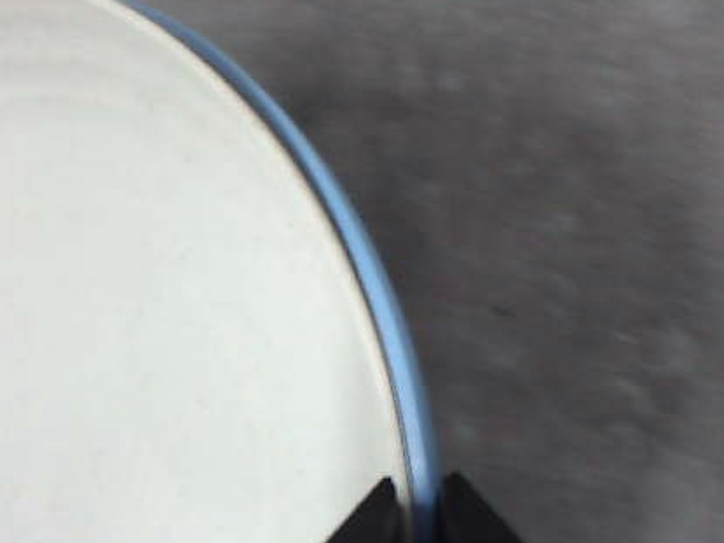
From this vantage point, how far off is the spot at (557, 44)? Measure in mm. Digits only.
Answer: 265
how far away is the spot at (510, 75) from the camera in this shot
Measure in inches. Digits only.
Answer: 10.5
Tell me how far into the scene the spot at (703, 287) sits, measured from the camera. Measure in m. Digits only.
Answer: 0.223
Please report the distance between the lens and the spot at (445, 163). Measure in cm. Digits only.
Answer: 26.7
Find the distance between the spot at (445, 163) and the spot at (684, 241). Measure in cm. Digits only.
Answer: 8.2
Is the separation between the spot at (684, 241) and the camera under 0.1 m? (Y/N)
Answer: N.
